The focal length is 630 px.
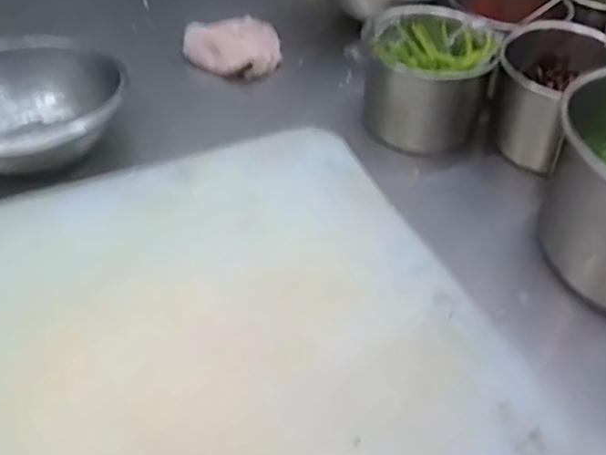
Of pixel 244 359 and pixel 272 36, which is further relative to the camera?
pixel 272 36

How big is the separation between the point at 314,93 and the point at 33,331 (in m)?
0.337

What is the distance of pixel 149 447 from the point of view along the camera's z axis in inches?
13.96

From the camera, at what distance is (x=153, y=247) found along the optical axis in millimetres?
443

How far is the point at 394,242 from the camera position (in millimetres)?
437

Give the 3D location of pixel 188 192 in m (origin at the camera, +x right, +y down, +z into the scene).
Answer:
(-0.082, -0.027, 0.473)

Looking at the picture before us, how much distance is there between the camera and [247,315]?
40.9cm

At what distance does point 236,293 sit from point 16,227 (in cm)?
15.5

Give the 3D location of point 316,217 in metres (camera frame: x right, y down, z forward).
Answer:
(0.011, -0.008, 0.451)

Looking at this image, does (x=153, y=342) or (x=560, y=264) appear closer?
(x=153, y=342)

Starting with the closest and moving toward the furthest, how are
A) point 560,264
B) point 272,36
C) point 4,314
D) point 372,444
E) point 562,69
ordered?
point 372,444 < point 4,314 < point 560,264 < point 562,69 < point 272,36

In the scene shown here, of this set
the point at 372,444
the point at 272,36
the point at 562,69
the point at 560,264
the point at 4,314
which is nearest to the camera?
the point at 372,444

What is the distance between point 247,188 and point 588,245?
25.0 cm

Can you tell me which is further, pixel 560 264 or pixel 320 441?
pixel 560 264

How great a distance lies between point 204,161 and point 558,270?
0.278m

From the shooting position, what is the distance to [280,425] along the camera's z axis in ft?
1.216

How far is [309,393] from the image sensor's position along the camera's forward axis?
381 millimetres

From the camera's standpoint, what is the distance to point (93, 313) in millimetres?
408

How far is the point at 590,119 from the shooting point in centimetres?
47.9

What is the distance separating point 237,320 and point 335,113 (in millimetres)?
257

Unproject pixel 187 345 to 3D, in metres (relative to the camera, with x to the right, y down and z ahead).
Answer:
(-0.067, 0.068, 0.395)

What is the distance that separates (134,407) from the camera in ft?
1.205

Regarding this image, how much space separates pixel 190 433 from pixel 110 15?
0.516 m
